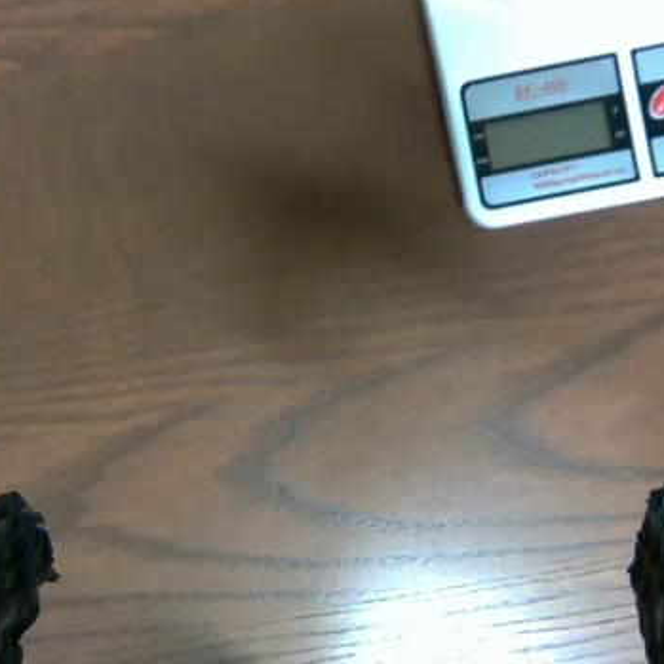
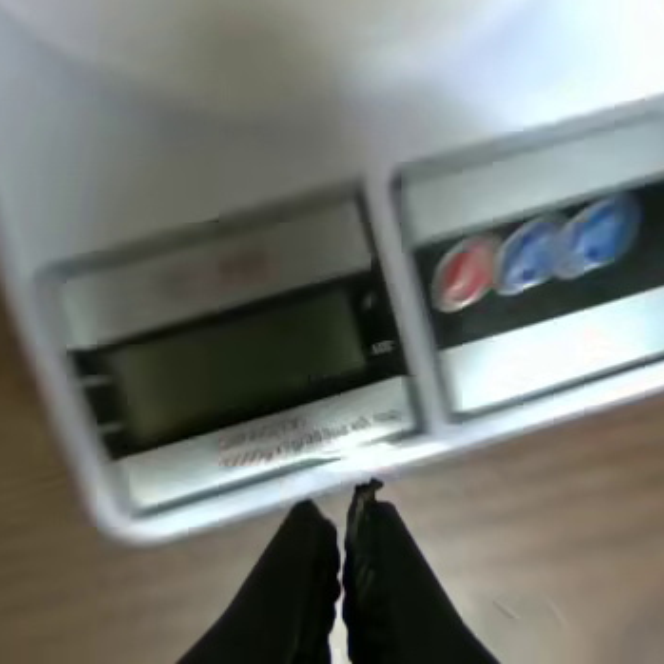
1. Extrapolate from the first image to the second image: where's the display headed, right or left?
left
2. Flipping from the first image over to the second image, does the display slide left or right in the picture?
left
